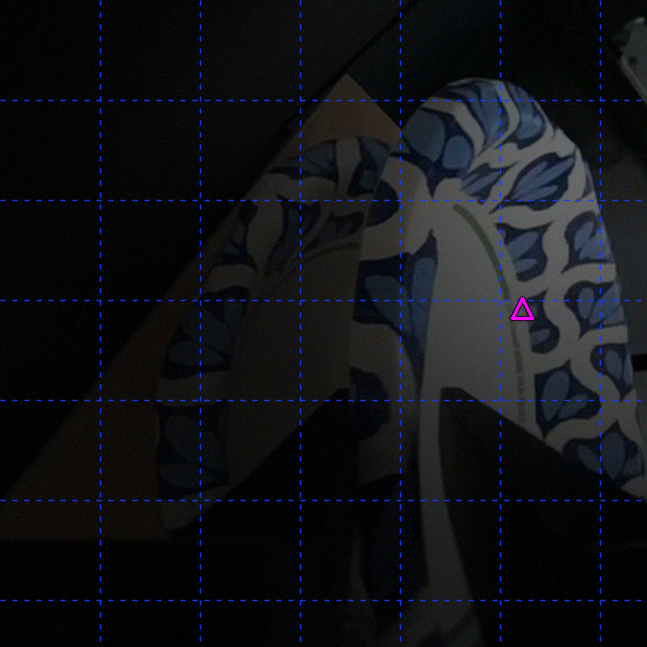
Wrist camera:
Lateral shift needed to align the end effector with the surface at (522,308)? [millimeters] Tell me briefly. It comes to 38 millimeters to the right.
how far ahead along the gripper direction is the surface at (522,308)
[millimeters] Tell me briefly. Approx. 68 millimeters.
